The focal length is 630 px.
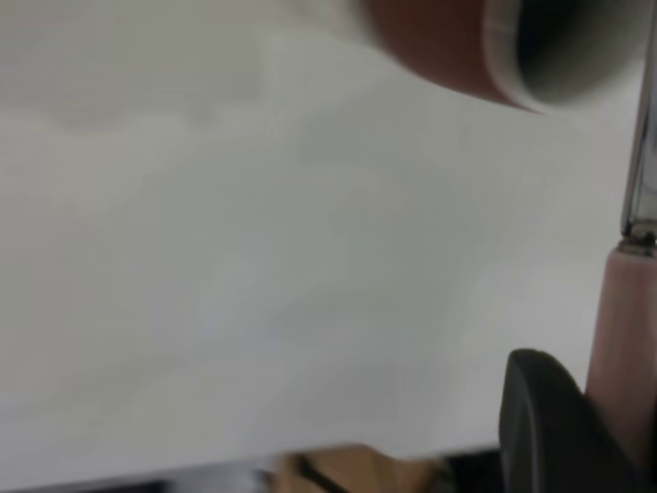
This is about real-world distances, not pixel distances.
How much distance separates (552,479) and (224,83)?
0.21m

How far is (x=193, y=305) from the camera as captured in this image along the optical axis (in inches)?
11.82

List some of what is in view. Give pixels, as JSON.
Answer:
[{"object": "cup", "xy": [451, 52]}]

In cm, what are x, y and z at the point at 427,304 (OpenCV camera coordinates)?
(5.7, 3.1, 38.8)

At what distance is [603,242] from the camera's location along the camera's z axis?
447 mm

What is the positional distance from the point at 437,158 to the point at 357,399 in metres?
0.17

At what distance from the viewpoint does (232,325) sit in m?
0.32

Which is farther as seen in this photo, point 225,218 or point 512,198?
point 512,198

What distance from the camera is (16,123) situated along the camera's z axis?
0.22 m

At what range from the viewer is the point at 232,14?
0.781 feet

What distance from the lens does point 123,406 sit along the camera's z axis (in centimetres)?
31.1

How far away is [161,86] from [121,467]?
0.671 feet

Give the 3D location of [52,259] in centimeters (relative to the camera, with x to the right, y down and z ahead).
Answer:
(-11.3, 0.2, 25.4)

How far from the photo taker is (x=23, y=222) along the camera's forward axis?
0.24 meters

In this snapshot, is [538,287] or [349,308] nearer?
[349,308]

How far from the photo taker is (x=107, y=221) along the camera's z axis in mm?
257

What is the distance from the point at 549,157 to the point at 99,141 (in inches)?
9.88

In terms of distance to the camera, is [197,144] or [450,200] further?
[450,200]
